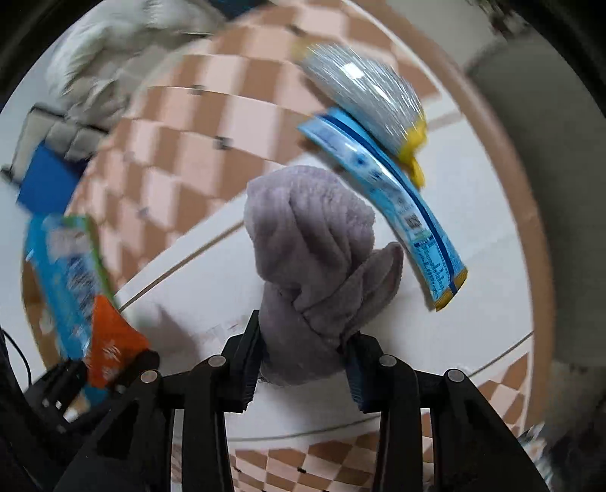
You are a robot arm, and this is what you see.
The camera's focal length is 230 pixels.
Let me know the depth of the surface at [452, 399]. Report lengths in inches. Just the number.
2.0
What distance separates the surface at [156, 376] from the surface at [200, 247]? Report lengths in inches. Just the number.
6.3
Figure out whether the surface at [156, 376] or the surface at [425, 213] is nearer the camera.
surface at [156, 376]
